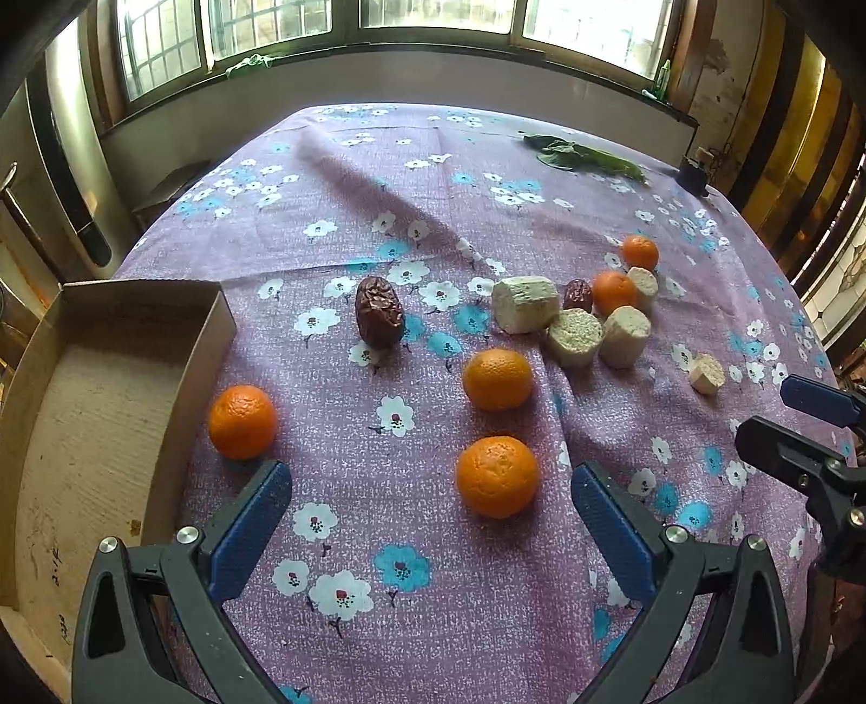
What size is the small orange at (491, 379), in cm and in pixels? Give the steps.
Real size ≈ 3.3 cm
Opposite edges: (462, 379), (532, 379)
Size in the image = 532 − 462 = 70 px
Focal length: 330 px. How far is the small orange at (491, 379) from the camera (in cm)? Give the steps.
Depth = focal length × real size / size in the image = 330 × 3.3 / 70 = 15.6 cm
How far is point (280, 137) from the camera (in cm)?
36.3
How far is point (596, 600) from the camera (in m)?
0.11
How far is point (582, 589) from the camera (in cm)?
10.9
